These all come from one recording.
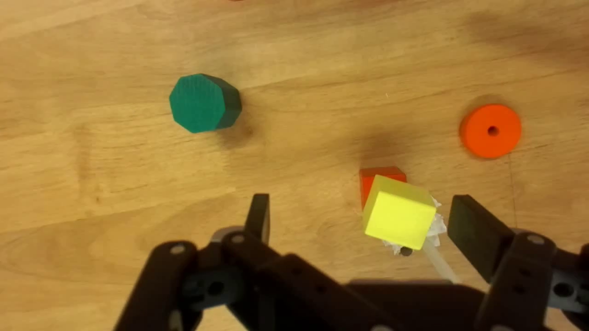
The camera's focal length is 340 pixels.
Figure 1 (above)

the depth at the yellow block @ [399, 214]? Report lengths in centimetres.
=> I'd estimate 18.9 centimetres.
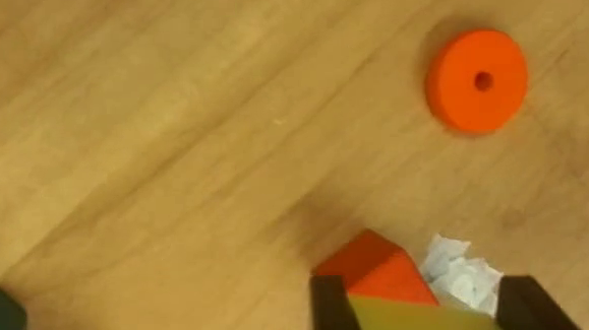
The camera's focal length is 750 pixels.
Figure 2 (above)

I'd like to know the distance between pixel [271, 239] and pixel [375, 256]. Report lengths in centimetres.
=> 4.0 centimetres
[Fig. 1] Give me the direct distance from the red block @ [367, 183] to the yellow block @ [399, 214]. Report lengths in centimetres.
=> Just about 3.8 centimetres.
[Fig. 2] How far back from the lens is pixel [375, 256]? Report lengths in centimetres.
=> Depth: 25.2 centimetres.
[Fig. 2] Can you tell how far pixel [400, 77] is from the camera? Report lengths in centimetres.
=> I'd say 27.2 centimetres.
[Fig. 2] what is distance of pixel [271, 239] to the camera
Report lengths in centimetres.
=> The depth is 26.7 centimetres.
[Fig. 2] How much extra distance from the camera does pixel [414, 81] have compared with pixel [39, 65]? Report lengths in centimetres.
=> Depth difference is 3.6 centimetres.
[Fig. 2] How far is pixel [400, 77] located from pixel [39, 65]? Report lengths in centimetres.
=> Estimated: 12.3 centimetres.
